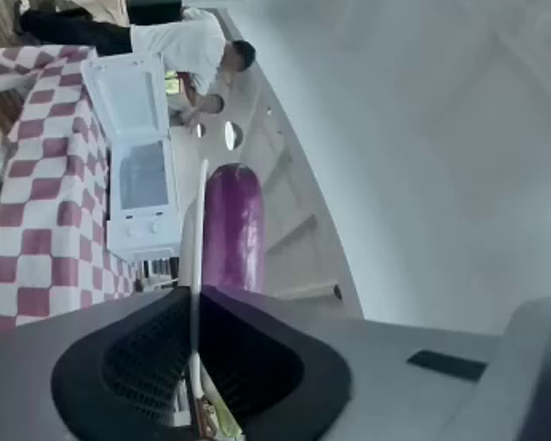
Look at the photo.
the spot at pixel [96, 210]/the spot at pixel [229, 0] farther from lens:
The spot at pixel [229, 0]
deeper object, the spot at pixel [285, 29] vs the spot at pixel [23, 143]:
The spot at pixel [285, 29]
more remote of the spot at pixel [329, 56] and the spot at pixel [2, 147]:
The spot at pixel [329, 56]
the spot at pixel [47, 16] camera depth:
68.7 cm
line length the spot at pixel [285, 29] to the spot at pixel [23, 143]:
391.2 cm
